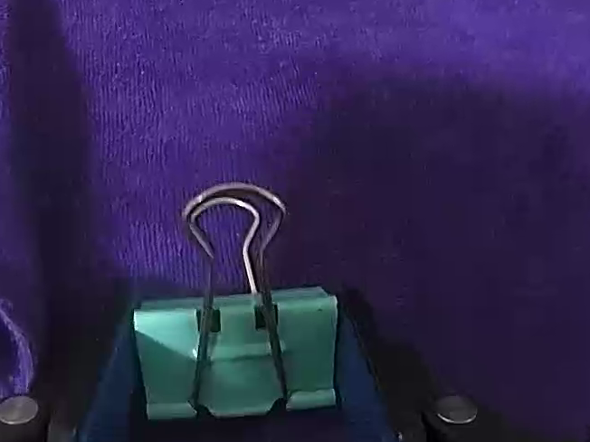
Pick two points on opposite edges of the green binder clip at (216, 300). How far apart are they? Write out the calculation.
Real span ≈ 3.8 cm
Endpoints: (138, 307), (326, 292)
Apparent span = √((326 - 138)² + (307 - 292)²) = 189 px
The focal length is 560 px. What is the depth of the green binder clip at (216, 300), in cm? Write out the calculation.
Depth = focal length · real span / apparent span = 560 · 3.8 / 189 = 11.3 cm
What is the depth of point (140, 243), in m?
0.136
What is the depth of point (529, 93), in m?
0.165
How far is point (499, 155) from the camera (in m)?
0.152
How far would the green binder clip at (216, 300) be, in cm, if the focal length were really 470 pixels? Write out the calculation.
Depth = focal length · real span / apparent span = 470 · 3.8 / 189 = 9.4 cm
